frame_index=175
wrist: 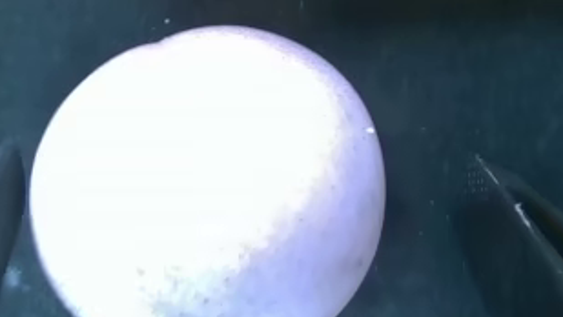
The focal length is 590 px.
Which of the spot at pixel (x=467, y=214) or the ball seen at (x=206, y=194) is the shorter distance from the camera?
the ball seen at (x=206, y=194)
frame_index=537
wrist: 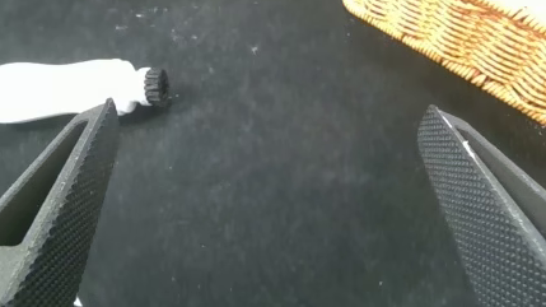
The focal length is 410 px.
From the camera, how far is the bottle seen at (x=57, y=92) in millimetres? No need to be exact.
287mm
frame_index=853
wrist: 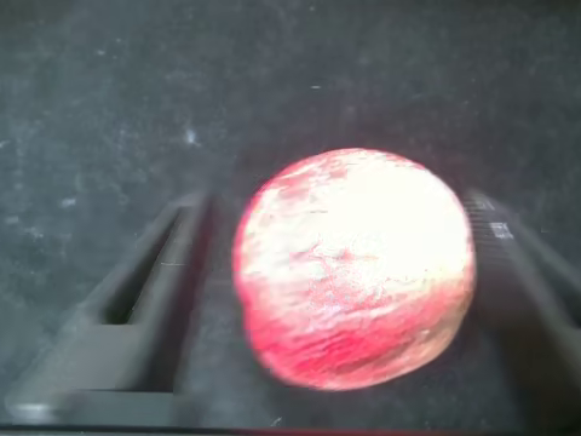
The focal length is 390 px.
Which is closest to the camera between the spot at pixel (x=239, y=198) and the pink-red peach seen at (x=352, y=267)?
the pink-red peach seen at (x=352, y=267)
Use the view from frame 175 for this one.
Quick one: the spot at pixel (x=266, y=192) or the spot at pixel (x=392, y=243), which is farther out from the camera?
the spot at pixel (x=392, y=243)
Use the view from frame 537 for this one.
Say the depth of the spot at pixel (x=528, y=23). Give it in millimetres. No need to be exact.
220mm
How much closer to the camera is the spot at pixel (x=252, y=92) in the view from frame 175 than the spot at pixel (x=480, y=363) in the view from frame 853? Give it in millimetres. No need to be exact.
39mm
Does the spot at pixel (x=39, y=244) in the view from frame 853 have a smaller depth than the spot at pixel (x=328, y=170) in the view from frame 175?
no
